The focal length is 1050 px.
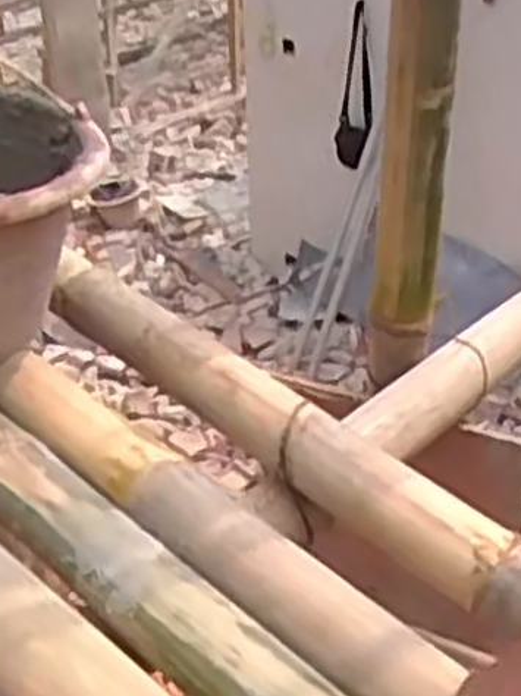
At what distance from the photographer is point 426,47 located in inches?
30.66

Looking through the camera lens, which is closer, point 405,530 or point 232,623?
point 232,623

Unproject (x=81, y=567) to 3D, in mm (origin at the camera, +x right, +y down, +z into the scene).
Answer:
(-109, 135, 664)

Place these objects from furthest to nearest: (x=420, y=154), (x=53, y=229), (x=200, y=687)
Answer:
(x=420, y=154)
(x=53, y=229)
(x=200, y=687)

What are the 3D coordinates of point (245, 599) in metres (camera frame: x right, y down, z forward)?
(-0.008, 0.152, 0.645)

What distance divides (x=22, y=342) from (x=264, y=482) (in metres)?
0.210

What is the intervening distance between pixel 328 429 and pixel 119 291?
246 millimetres

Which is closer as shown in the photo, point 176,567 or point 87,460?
point 176,567

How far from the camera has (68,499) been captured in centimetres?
69.7

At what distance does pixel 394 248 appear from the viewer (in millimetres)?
880

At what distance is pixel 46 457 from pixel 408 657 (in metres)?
0.281

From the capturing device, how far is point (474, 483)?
0.941 m

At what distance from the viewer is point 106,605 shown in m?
0.643

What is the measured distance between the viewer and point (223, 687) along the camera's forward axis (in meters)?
0.582

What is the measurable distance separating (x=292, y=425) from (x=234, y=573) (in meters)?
0.141

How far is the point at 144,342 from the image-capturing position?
0.864 metres

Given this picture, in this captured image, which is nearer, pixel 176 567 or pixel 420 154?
pixel 176 567

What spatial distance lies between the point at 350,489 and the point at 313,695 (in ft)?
0.573

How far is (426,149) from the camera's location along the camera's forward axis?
833 mm

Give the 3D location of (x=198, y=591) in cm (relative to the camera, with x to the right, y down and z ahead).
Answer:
(-3.6, 14.4, 63.3)

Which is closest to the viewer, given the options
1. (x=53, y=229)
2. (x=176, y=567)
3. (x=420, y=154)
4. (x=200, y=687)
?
(x=200, y=687)

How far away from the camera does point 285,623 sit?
0.633 metres
